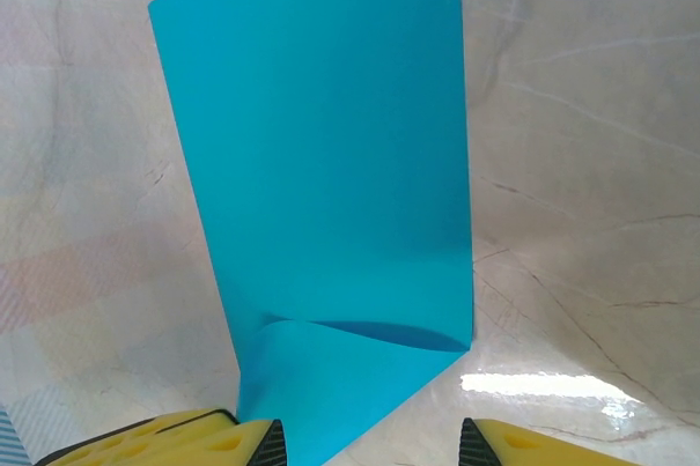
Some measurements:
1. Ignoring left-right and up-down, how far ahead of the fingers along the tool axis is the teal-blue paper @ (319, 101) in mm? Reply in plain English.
The teal-blue paper is 58 mm ahead.
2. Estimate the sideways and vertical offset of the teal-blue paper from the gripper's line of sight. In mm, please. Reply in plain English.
Move 13 mm left and 60 mm up.
